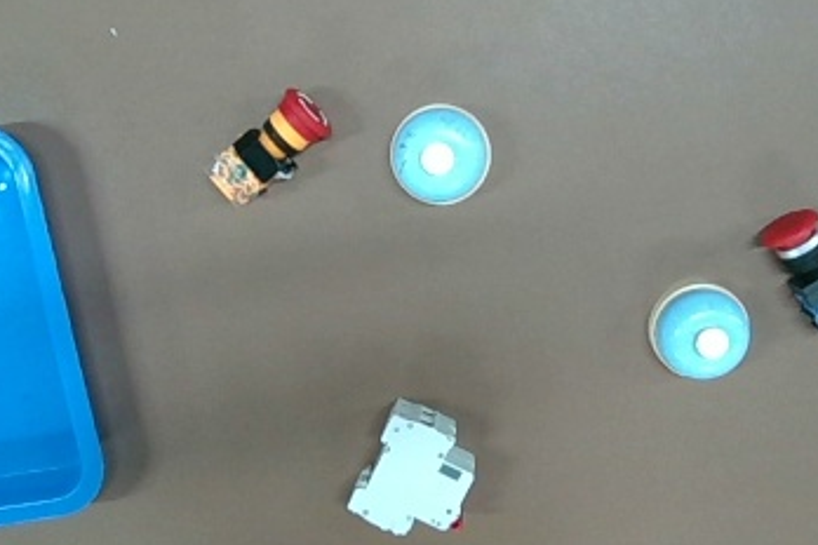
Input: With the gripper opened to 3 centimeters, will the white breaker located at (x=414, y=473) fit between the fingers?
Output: Nope.
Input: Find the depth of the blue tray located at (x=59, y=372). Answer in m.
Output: 0.588 meters.
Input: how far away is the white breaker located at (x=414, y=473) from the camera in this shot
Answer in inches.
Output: 23.3 inches.
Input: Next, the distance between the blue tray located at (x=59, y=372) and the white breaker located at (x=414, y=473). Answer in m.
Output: 0.239 meters.
